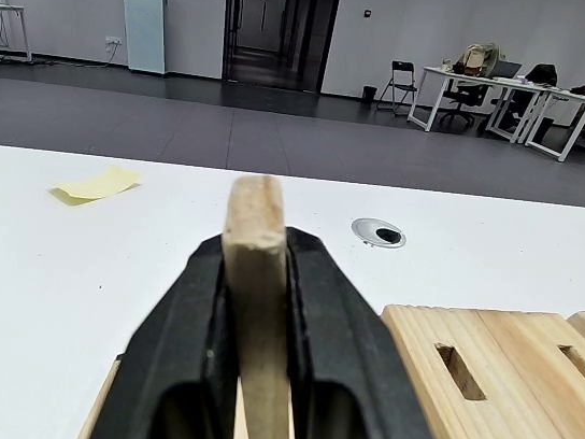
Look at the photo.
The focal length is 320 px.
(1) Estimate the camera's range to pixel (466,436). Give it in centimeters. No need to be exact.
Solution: 14
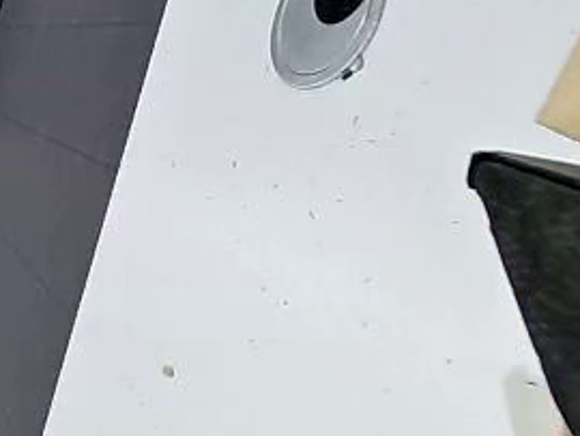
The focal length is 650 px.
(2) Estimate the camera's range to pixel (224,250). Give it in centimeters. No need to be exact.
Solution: 30
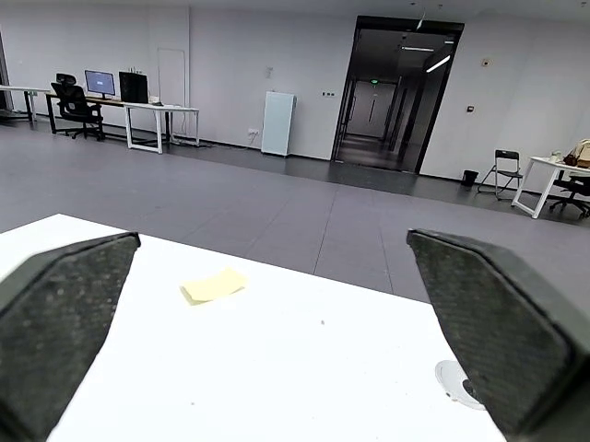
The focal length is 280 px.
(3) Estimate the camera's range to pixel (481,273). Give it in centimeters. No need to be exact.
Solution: 7
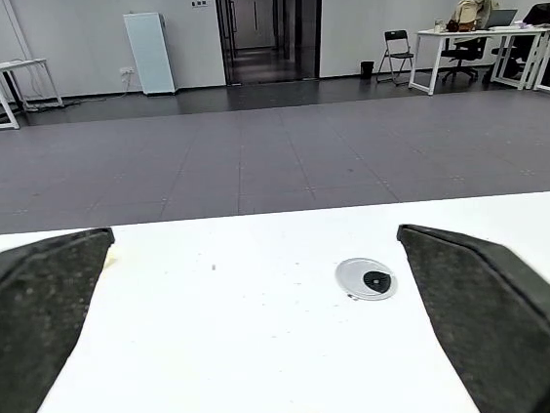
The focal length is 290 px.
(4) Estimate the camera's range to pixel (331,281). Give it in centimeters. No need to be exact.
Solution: 32
